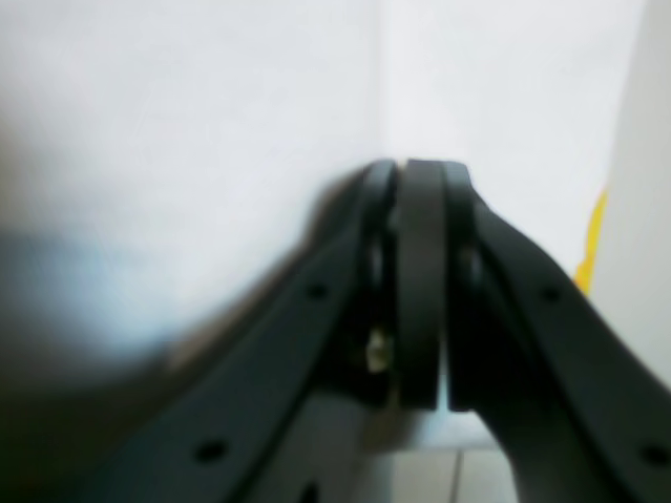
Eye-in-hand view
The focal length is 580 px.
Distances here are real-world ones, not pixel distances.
straight-line distance the spot at pixel column 198, row 349 to the spot at pixel column 360, row 251: 1.6 inches
the spot at pixel column 55, row 196 camera range: 4.1 inches
spatial distance the spot at pixel column 55, row 196 to the spot at pixel column 355, row 152: 2.1 inches
3D distance between the spot at pixel column 57, row 127 and the spot at pixel column 563, row 194: 4.4 inches
